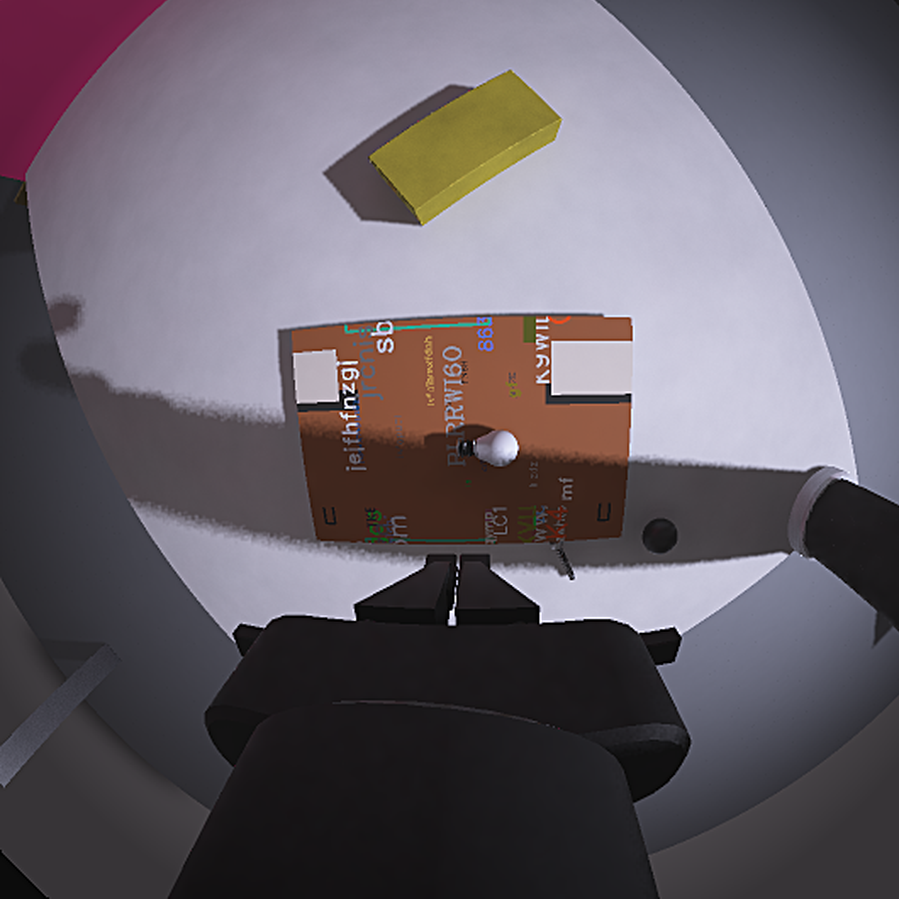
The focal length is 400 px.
From the tips of the fingers, how far is it to the block? Tell me briefly.
Looks like 228 millimetres.
From the tips of the fingers, how far forward along the approach axis is the bulb? Tell me briefly.
103 millimetres along the approach axis.
Quick one: lateral offset from the jaws to the ball? Tell me briefly.
That's 135 millimetres right.
How far forward of the tool tip is the ball, along the tool axis? Tell me briefly.
Approximately 111 millimetres.
